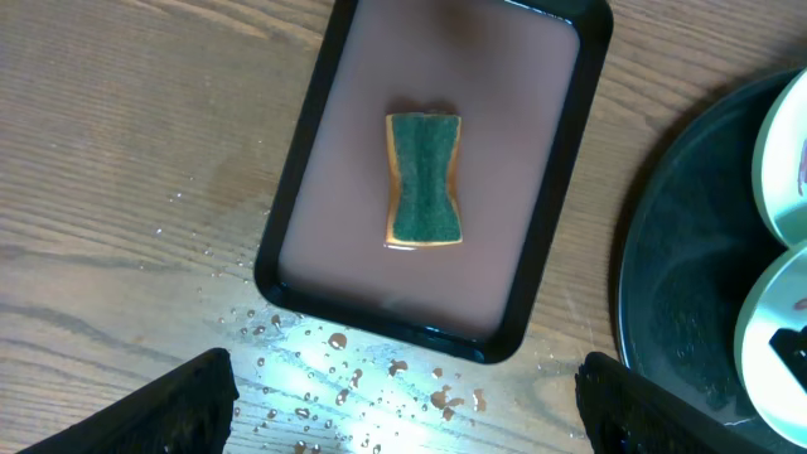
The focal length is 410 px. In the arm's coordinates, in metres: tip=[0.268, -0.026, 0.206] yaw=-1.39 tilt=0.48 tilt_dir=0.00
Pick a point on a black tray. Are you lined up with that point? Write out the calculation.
Black tray: pixel (598, 24)
Going straight down, the gripper lands at: (378, 277)
Error right in the picture ≈ 0.165 m
Error up in the picture ≈ 0.193 m
Picture right, in the arm's axes = (cos(yaw), sin(yaw)) = (cos(-1.39), sin(-1.39)) = (0.180, -0.984)
Picture up, in the arm's axes = (-sin(yaw), cos(yaw)) = (0.984, 0.180)
Move = error right × picture right + error up × picture up = 0.165 × (0.180, -0.984) + 0.193 × (0.984, 0.180) = (0.220, -0.128) m
New position = tip + move = (0.268, -0.026) + (0.220, -0.128) = (0.488, -0.154) m
Distance to move = √(0.220² + (-0.128)²) = 0.255 m
Lined up (within 0.02 m)? 0.255 ≥ 0.02, so no
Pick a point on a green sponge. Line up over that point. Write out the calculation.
Green sponge: pixel (424, 226)
Going straight down, the gripper lands at: (378, 277)
Error right in the picture ≈ 0.030 m
Error up in the picture ≈ 0.037 m
Picture right, in the arm's axes = (cos(yaw), sin(yaw)) = (cos(-1.39), sin(-1.39)) = (0.180, -0.984)
Picture up, in the arm's axes = (-sin(yaw), cos(yaw)) = (0.984, 0.180)
Move = error right × picture right + error up × picture up = 0.030 × (0.180, -0.984) + 0.037 × (0.984, 0.180) = (0.042, -0.023) m
New position = tip + move = (0.268, -0.026) + (0.042, -0.023) = (0.310, -0.049) m
Distance to move = √(0.042² + (-0.023)²) = 0.048 m
Lined up to begin with (within 0.02 m)? 0.048 ≥ 0.02, so no
